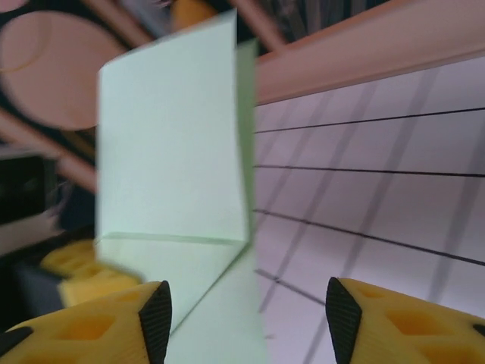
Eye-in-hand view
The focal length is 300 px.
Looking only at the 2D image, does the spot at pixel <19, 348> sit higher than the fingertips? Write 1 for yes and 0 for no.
0
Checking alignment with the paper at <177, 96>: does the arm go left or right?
left
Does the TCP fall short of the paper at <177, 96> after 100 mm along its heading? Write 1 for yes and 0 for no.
0
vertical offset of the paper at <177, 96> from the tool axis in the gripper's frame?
up 45 mm
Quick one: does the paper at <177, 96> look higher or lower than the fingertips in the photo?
higher
